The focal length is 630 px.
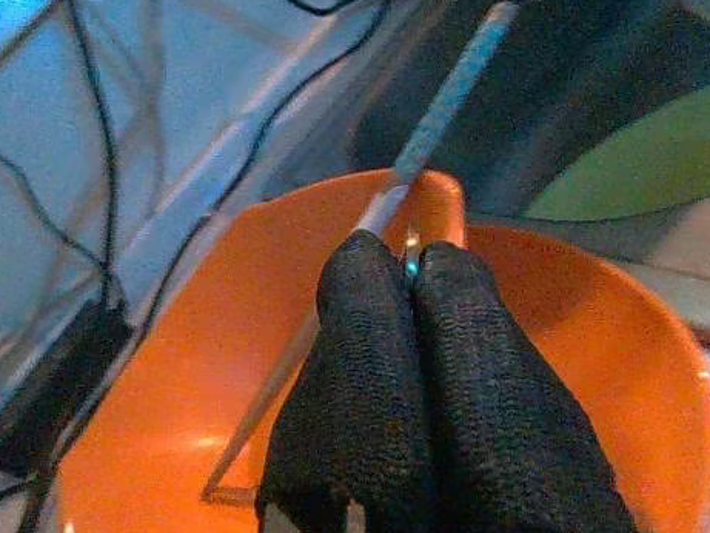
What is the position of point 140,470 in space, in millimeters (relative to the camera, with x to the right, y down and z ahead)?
(-91, 87, 270)

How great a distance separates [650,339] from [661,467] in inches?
1.50

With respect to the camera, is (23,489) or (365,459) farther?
(23,489)

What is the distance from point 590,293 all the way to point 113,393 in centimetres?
21.6

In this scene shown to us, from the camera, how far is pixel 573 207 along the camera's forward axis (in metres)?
0.485

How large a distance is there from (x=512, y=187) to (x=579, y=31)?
17.0 centimetres

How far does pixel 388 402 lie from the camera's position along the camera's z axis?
6.2 cm

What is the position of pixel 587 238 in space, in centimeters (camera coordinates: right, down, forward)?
(9.4, -1.2, 25.2)

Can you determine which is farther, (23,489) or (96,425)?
(23,489)

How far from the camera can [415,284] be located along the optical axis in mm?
86

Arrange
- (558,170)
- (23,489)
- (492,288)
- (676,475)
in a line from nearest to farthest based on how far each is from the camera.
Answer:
(492,288)
(676,475)
(23,489)
(558,170)

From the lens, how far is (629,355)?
188 mm

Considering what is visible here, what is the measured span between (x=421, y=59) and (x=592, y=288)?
1.130 feet

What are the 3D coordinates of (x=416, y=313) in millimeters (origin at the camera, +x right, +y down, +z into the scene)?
(8, 6, 82)

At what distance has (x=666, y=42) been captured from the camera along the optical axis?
0.542 metres

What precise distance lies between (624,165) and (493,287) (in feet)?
1.469

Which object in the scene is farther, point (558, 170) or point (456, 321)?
point (558, 170)

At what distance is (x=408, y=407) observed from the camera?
6.2 cm

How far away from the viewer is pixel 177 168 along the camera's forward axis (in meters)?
0.521

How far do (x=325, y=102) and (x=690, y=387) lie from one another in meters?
0.423

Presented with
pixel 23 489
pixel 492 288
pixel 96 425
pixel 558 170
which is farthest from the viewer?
pixel 558 170

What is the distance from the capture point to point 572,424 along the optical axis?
6.4cm

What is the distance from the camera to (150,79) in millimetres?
485
